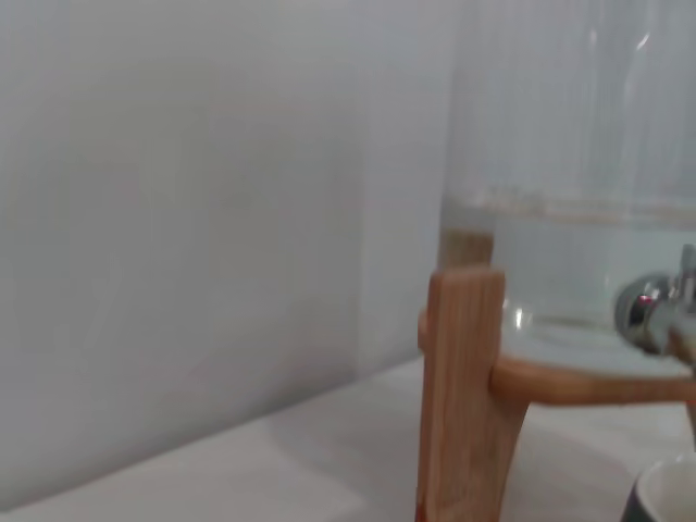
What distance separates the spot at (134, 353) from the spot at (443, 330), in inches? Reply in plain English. Close to 8.3 inches.
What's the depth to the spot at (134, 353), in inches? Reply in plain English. It's 15.7 inches away.
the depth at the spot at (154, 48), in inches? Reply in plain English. The spot at (154, 48) sits about 14.5 inches away.
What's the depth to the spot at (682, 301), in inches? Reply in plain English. Close to 10.1 inches.
